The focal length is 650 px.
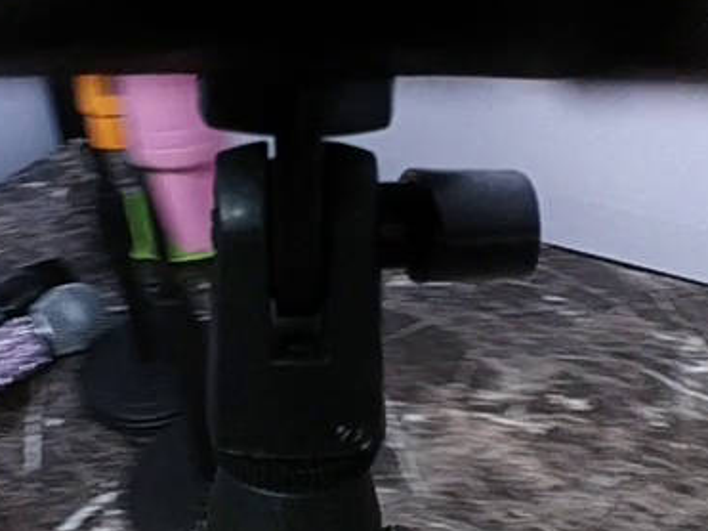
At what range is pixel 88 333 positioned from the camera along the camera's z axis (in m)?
0.438

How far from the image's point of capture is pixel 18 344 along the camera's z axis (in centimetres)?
40.5

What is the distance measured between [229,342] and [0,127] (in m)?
0.789

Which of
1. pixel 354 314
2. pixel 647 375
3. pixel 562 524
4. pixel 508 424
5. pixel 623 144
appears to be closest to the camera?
pixel 354 314

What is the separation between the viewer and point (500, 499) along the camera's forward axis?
353 mm

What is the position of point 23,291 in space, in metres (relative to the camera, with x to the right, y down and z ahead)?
(-0.247, 0.022, 0.448)

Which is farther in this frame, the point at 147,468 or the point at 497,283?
the point at 497,283

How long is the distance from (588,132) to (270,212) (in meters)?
0.497

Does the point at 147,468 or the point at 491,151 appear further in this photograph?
the point at 491,151

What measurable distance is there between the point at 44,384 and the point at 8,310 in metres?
0.065

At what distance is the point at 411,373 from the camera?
0.439m

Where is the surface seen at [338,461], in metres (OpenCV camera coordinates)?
(-0.002, 0.024, 0.079)

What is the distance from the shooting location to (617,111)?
1.620 feet

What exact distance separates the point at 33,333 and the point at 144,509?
160mm

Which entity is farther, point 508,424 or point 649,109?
point 649,109

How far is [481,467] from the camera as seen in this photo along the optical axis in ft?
1.224

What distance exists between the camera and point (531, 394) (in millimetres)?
420

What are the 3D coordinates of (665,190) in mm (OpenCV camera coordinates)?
(263, -59, 507)

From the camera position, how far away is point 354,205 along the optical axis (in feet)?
0.252

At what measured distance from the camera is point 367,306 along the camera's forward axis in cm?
7.9

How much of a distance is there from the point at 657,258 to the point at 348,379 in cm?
53.3

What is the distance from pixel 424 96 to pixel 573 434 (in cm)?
32.0

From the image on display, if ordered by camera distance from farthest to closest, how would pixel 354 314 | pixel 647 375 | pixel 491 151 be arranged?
pixel 491 151 → pixel 647 375 → pixel 354 314
